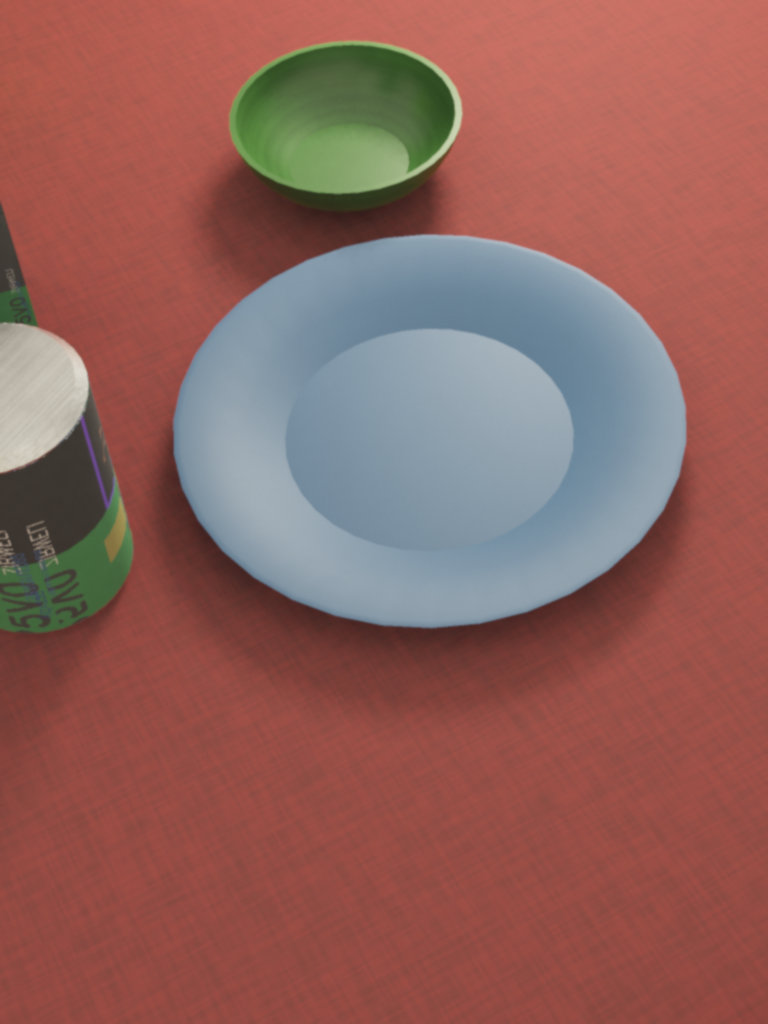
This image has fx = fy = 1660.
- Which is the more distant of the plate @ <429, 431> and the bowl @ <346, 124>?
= bowl
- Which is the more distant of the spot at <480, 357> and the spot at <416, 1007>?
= spot at <480, 357>
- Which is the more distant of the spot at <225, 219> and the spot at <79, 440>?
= spot at <225, 219>
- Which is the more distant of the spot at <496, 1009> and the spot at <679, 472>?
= spot at <679, 472>
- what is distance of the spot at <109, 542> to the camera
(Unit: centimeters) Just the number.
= 65.5
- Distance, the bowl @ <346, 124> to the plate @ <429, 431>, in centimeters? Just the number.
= 20.9
